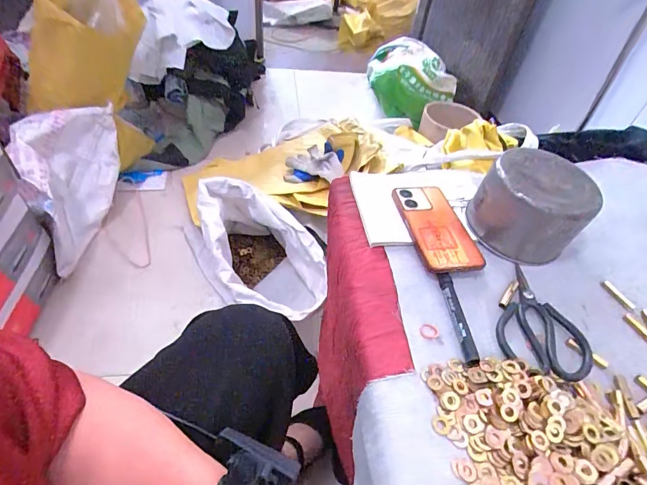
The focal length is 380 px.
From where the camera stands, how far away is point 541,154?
0.50m

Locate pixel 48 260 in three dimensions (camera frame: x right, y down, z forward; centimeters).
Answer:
(-57.9, 3.8, 79.4)

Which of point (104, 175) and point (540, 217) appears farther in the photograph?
point (104, 175)

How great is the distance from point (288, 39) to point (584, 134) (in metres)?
1.24

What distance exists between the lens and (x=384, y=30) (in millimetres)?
1690

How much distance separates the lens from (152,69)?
960 mm

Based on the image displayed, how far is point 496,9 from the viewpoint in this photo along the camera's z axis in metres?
1.19

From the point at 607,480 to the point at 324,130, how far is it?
1032 mm

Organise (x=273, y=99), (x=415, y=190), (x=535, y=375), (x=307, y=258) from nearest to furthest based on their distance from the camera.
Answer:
1. (x=535, y=375)
2. (x=415, y=190)
3. (x=307, y=258)
4. (x=273, y=99)

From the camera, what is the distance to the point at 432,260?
46.3 cm

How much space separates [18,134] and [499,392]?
0.96m

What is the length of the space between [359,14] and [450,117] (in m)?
0.66

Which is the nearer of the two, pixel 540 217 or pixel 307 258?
pixel 540 217

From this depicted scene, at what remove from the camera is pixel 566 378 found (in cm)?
38.5

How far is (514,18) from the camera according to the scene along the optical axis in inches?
45.13

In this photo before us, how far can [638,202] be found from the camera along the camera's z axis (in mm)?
583

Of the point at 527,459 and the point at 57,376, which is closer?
the point at 57,376

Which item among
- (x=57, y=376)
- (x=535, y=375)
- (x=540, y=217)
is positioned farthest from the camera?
(x=540, y=217)

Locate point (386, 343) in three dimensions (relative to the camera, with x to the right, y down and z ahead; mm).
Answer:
(68, 108, 403)

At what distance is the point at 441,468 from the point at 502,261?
0.868 feet

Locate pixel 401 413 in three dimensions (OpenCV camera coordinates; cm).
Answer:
(7.4, 16.3, 35.9)

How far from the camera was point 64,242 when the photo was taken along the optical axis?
0.83 meters
